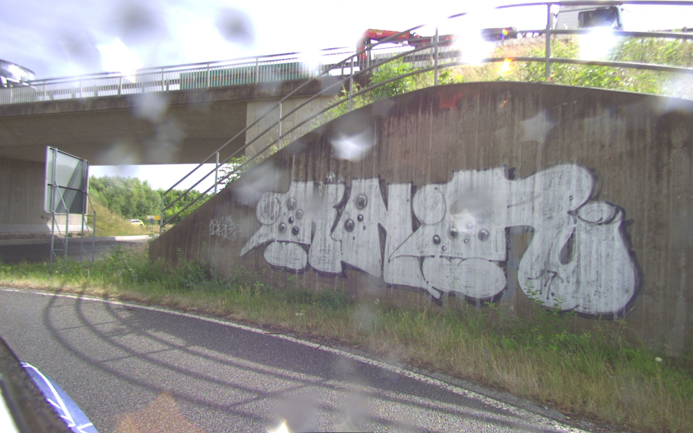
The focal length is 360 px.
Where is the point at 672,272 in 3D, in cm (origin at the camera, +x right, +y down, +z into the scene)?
(367, 62, 399)

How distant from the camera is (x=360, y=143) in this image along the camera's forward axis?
686 centimetres

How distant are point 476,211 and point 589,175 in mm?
1494

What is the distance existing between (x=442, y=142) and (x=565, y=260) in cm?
249

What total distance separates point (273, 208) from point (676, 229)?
658 centimetres

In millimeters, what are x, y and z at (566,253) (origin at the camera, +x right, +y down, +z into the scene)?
(2948, 479, 4708)

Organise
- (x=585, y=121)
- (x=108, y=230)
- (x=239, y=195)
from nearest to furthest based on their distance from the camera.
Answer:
(x=585, y=121) → (x=239, y=195) → (x=108, y=230)

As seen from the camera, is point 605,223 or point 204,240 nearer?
point 605,223

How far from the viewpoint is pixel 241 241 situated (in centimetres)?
839

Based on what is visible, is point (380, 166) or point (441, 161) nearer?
point (441, 161)

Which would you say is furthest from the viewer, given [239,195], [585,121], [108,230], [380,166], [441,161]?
[108,230]

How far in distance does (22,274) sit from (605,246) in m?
13.5

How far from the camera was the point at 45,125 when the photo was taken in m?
17.2

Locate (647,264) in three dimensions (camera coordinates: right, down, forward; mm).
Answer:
(3519, 546, 4140)

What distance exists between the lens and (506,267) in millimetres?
5170

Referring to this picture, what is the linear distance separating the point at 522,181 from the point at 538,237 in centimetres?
79

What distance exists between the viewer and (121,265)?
9189mm

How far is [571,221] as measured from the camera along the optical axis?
15.2ft

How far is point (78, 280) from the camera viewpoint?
8.46 meters

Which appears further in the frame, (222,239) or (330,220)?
(222,239)

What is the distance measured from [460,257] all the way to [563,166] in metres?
1.88

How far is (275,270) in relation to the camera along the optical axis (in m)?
7.79

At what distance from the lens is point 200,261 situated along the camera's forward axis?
8854 mm
